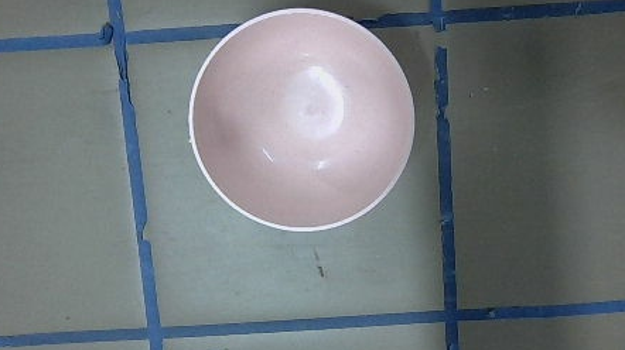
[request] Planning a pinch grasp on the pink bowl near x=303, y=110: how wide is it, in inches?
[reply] 5.9 inches
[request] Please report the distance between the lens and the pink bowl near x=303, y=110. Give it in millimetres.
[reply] 491 millimetres
